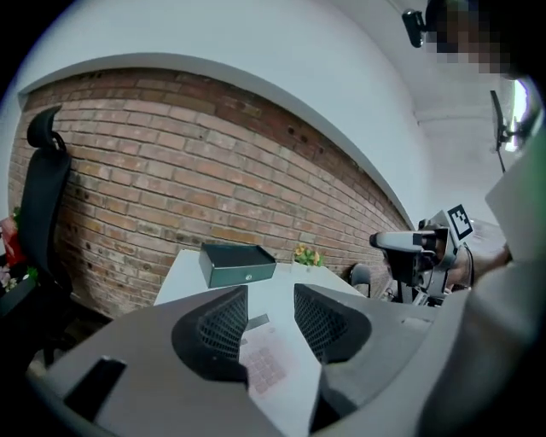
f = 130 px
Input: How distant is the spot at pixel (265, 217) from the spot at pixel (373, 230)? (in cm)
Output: 105.3
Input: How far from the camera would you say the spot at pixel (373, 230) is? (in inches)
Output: 39.8
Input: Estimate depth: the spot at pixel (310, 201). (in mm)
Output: 661
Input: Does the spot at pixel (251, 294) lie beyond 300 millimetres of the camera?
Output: yes
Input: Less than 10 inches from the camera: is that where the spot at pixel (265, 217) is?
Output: no
